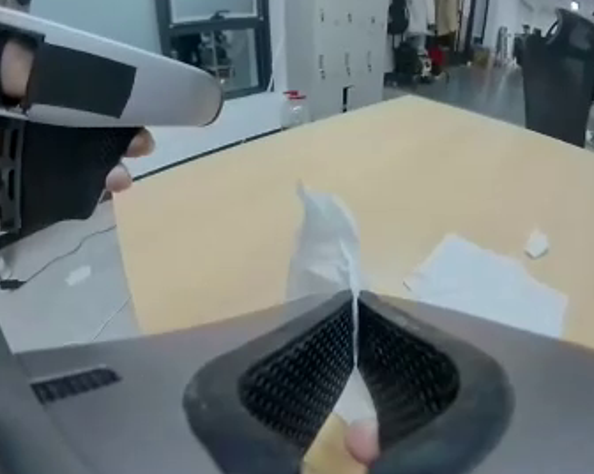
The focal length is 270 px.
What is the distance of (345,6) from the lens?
5.018 feet

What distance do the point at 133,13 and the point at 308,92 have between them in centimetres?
151.5

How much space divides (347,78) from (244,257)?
7.066 ft

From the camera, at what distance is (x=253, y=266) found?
357 millimetres

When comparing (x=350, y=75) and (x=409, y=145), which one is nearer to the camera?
(x=409, y=145)

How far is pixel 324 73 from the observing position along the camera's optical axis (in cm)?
183.4

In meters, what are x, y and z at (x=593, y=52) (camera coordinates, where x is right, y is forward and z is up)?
(1.051, 0.432, 0.598)

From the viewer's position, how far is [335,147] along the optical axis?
574 mm

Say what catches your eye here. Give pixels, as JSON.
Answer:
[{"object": "tissue", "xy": [322, 236]}]

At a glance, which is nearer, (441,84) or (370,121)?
(370,121)

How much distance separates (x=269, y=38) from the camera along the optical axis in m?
2.012

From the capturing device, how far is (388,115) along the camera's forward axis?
2.309 ft

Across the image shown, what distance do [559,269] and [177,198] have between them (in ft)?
1.998

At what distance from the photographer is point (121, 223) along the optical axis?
0.438 metres

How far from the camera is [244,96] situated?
2.377 metres

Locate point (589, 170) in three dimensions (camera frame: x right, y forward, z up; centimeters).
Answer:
(69.8, 39.9, 11.1)

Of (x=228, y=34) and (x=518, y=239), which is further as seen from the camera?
(x=228, y=34)

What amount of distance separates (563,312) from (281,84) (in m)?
2.517
